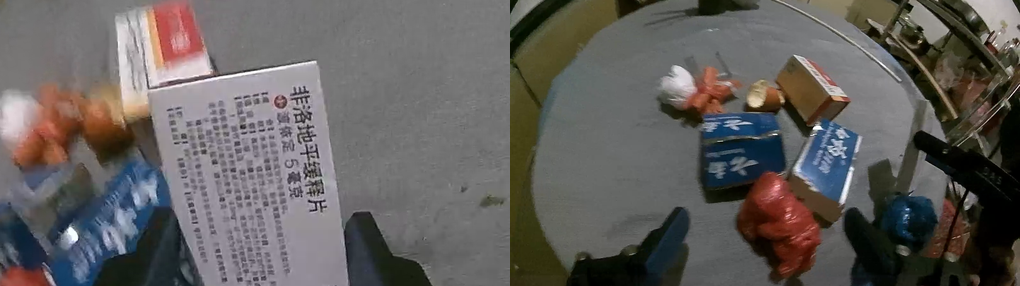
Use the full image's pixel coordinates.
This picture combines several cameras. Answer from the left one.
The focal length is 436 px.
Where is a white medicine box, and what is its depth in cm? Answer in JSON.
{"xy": [249, 159], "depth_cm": 10.5}
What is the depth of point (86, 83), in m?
0.335
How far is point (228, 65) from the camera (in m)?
0.265
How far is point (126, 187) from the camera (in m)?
0.190
